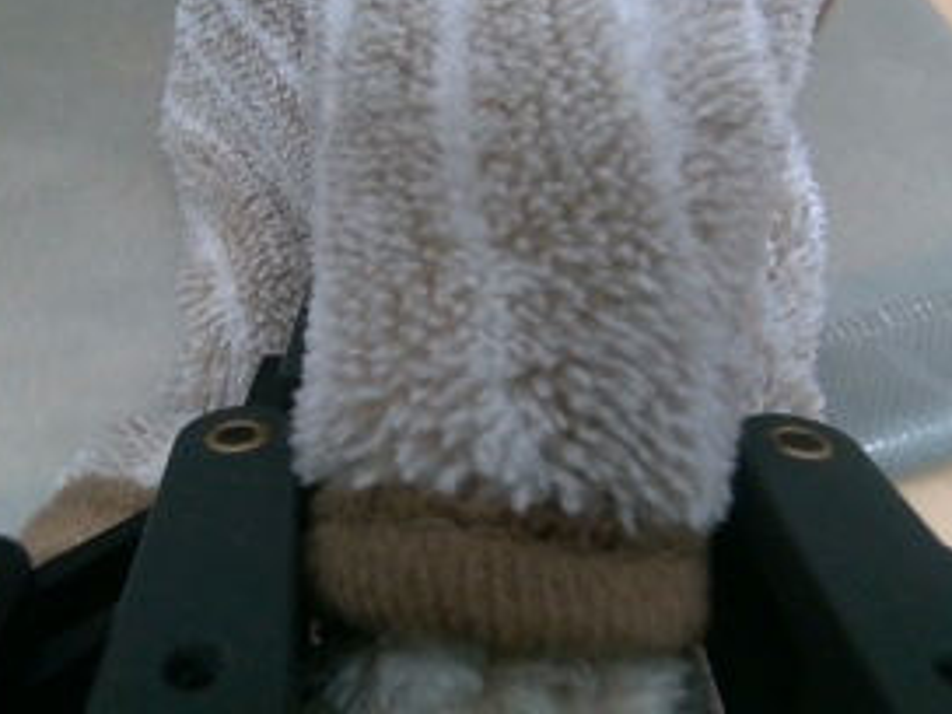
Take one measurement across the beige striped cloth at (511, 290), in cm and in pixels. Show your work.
Real size ≈ 8.7 cm
Endpoints: (188, 276), (821, 304)
Size in the image = √((821 - 188)² + (304 - 276)²) = 634 px
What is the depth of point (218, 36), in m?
0.108
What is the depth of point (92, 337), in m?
0.120
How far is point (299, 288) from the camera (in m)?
0.097
